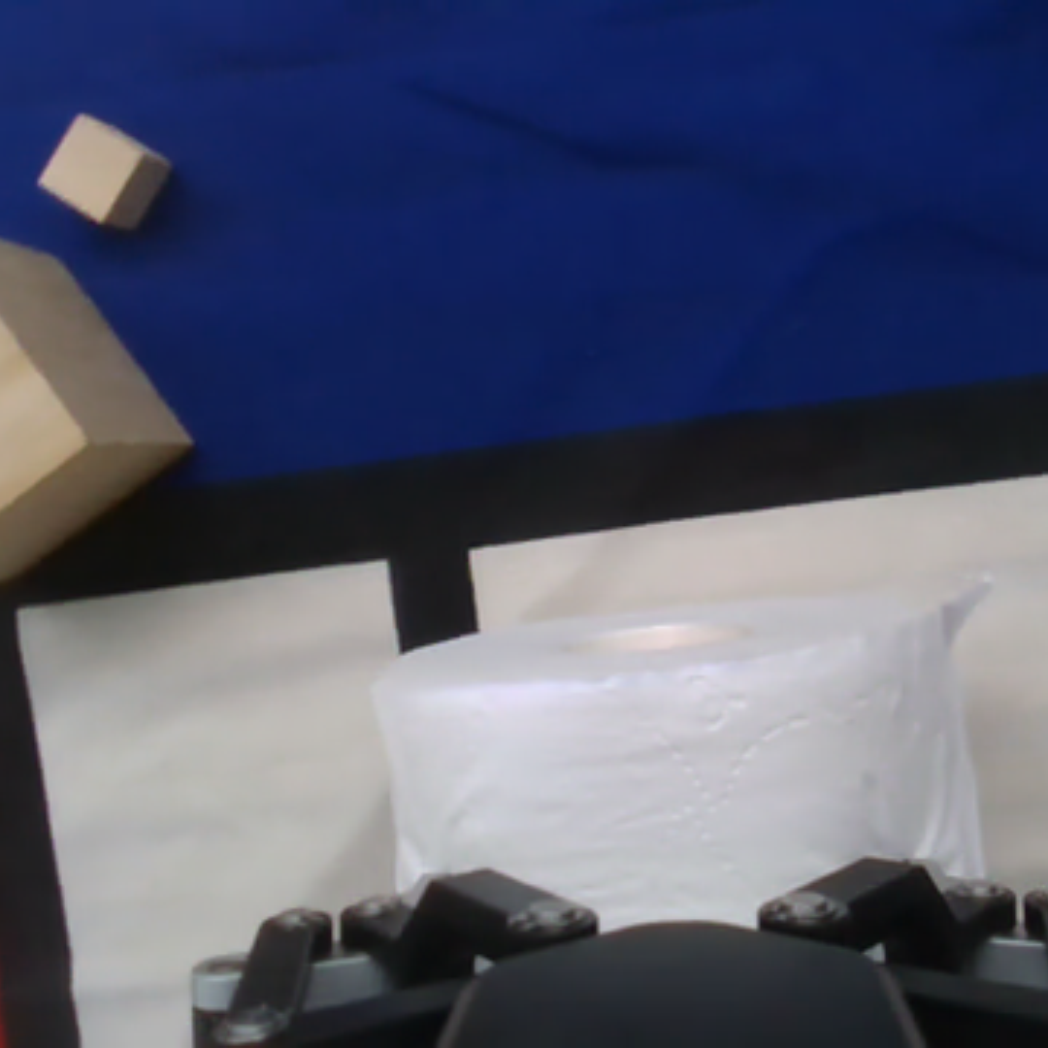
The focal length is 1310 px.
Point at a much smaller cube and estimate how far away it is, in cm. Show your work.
Pixel: (106, 170)
Opposite edges: (80, 214), (128, 138)
Size in the image = √((128 − 80)² + (214 − 138)²) = 90 px
Actual size ≈ 2.2 cm
Depth = focal length × actual size / size in the image = 1310 × 2.2 / 90 = 32.0 cm
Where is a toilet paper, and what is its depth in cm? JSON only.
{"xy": [679, 761], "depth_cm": 21.7}
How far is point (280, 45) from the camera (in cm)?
33.9
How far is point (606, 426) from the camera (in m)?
0.341
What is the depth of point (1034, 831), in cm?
34.2
